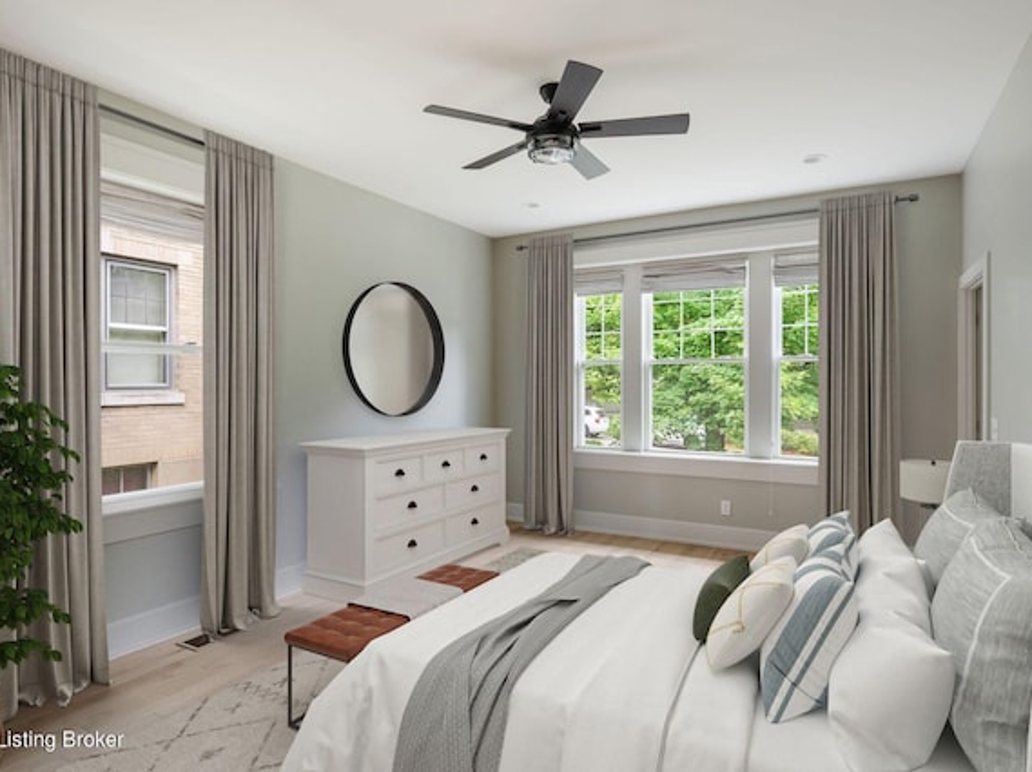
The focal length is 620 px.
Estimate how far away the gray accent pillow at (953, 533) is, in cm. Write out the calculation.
Edges: (996, 511), (928, 589)
True size ≈ 33.1 cm
Size in the image = √((996 - 928)² + (589 - 511)²) = 103 px
Distance from the camera = focal length · true size / size in the image = 620 · 33.1 / 103 = 199.2 cm
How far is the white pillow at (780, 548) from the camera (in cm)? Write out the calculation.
Edges: (750, 560), (807, 550)
True size ≈ 19.5 cm
Size in the image = √((807 - 750)² + (560 - 550)²) = 58 px
Distance from the camera = focal length · true size / size in the image = 620 · 19.5 / 58 = 208.4 cm
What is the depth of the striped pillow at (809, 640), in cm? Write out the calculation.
Edges: (837, 563), (769, 722)
True size ≈ 41.5 cm
Size in the image = √((837 - 769)² + (722 - 563)²) = 173 px
Distance from the camera = focal length · true size / size in the image = 620 · 41.5 / 173 = 148.7 cm
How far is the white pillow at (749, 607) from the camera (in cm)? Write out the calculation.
Edges: (790, 556), (711, 670)
True size ≈ 35.8 cm
Size in the image = √((790 - 711)² + (670 - 556)²) = 139 px
Distance from the camera = focal length · true size / size in the image = 620 · 35.8 / 139 = 159.7 cm
